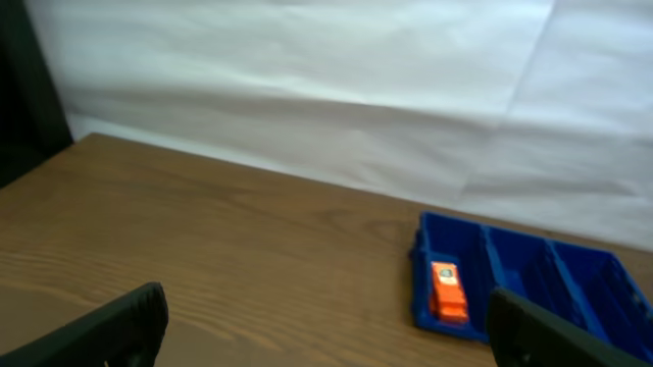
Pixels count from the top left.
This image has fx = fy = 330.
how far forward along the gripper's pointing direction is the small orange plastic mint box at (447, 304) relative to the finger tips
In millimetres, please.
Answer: 263 millimetres.
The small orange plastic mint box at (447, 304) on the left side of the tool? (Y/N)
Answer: N.
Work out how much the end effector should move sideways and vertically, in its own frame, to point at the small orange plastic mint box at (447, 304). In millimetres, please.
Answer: 155 millimetres right, 268 millimetres down.
